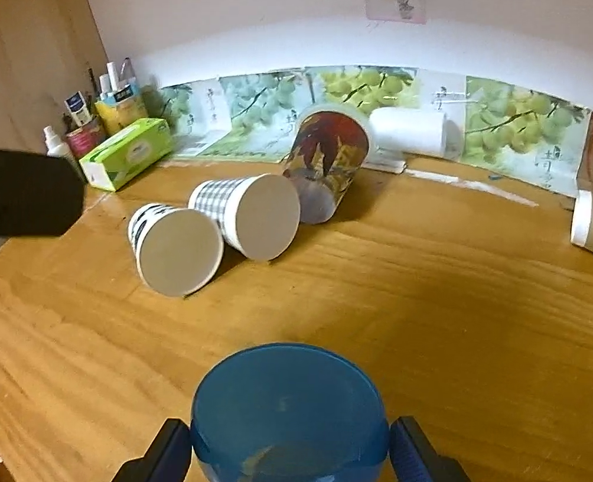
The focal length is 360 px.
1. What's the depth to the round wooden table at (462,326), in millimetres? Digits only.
226
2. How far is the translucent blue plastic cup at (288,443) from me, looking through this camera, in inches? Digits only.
3.4
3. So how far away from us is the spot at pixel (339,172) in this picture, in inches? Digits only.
12.6
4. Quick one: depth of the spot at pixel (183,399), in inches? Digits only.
8.4
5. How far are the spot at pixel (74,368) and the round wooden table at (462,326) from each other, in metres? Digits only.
0.305
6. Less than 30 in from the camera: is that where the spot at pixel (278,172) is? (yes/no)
yes
